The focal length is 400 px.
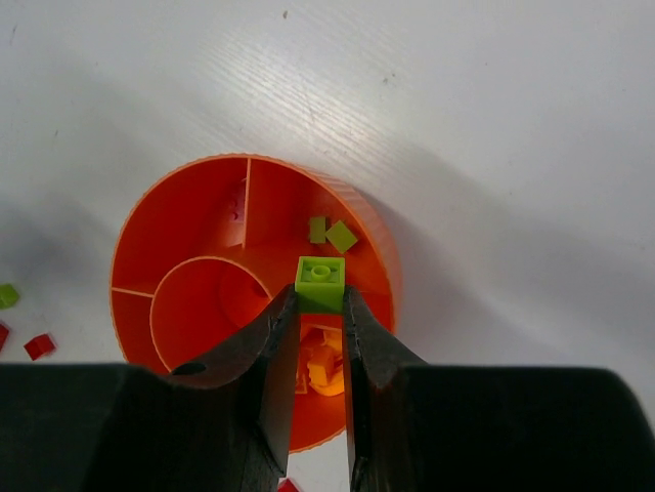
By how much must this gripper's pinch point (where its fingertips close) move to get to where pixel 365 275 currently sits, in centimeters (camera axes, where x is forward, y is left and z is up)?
(8.5, -2.3, 0.0)

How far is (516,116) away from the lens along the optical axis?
24.0cm

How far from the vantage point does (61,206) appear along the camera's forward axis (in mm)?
324

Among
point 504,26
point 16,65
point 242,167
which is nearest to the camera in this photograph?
point 242,167

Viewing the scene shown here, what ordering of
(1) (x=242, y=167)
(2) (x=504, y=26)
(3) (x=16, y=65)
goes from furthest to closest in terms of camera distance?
(3) (x=16, y=65)
(2) (x=504, y=26)
(1) (x=242, y=167)

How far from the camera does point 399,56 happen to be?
25.1 cm

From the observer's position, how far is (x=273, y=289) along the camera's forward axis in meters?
0.162

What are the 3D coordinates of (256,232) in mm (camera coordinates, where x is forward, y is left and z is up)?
(196, 39, 6)

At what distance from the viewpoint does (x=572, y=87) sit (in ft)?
0.759

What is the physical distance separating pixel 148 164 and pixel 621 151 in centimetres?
31.4

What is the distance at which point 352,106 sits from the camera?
0.857ft

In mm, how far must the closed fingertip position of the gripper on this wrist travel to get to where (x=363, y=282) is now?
86

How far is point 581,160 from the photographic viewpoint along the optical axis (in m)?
0.235

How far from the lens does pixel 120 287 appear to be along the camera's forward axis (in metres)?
0.208

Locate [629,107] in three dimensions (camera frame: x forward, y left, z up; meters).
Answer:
(0.226, -0.167, 0.078)

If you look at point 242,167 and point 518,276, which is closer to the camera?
point 242,167

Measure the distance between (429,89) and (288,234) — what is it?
12.6cm

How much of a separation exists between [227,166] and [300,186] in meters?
0.045

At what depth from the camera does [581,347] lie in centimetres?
24.8

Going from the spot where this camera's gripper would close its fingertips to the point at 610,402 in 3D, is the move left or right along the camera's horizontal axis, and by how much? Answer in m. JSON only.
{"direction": "right", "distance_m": 0.029}

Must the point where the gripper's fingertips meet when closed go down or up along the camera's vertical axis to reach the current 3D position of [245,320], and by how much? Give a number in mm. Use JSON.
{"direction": "down", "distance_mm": 25}

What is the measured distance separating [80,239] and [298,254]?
21.5 cm

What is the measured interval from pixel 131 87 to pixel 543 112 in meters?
0.284

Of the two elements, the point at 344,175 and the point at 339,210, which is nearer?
the point at 339,210

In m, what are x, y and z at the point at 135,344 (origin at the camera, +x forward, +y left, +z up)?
(0.218, 0.109, -0.055)

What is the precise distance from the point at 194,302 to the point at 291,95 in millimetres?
151

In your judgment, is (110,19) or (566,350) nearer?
(566,350)
